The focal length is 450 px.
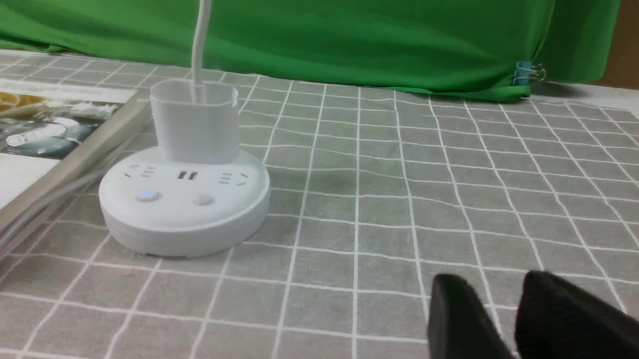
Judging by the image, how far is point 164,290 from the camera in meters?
0.310

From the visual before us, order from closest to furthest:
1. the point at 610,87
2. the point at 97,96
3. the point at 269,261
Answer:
1. the point at 269,261
2. the point at 97,96
3. the point at 610,87

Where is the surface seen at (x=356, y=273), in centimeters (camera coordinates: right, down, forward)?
(2.8, 6.7, 33.8)

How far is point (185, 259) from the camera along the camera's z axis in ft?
1.104

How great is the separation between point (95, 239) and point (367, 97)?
38.3cm

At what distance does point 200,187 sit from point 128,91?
0.181 metres

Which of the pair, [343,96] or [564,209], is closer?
[564,209]

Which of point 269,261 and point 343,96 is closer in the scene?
point 269,261

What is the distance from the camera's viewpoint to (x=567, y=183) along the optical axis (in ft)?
1.532

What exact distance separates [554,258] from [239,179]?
267 mm

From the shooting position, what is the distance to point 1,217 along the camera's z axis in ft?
1.031

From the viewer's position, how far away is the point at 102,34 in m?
0.648

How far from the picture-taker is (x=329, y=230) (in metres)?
0.376

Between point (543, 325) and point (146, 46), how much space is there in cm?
66.0

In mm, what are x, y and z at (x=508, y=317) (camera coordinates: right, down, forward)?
(131, 92, 315)

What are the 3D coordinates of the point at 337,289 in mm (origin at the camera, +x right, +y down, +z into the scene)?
(13, 75, 323)

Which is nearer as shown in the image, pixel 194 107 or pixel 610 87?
pixel 194 107

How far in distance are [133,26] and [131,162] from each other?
33.7 centimetres

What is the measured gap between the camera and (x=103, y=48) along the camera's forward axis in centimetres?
64.9

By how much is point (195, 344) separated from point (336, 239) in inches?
5.44

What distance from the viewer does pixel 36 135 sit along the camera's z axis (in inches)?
15.51

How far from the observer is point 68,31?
0.650 m

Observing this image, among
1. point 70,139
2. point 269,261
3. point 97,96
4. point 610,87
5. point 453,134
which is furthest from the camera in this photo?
point 610,87
